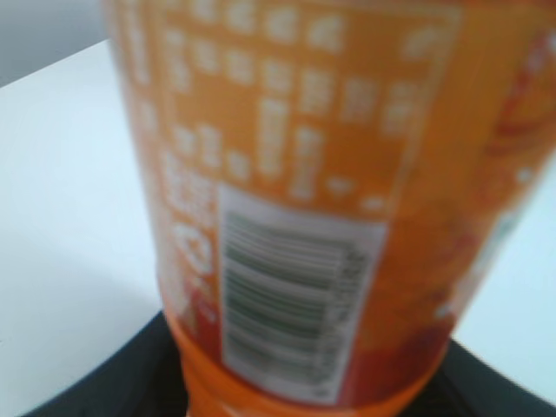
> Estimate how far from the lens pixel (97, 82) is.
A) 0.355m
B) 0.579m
A
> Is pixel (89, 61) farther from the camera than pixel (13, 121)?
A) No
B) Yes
B
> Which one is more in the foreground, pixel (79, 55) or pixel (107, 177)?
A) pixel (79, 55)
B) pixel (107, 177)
B
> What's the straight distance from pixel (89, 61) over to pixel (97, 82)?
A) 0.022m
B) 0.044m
B
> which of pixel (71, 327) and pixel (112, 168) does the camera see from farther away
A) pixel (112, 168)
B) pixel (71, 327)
A
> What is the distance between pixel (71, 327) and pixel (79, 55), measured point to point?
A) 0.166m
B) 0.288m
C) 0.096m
B
